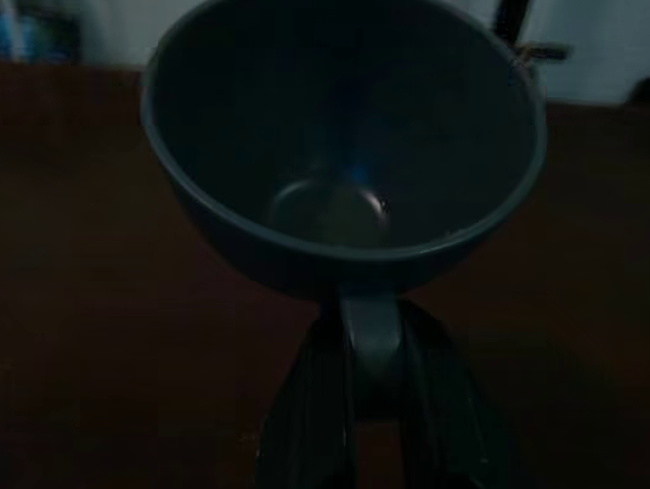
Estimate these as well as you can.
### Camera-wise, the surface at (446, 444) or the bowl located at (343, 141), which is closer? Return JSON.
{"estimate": "surface at (446, 444)"}

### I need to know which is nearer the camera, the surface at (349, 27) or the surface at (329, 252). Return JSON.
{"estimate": "surface at (329, 252)"}

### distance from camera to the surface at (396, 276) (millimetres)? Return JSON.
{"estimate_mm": 94}

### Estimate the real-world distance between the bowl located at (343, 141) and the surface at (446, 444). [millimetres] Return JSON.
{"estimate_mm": 115}

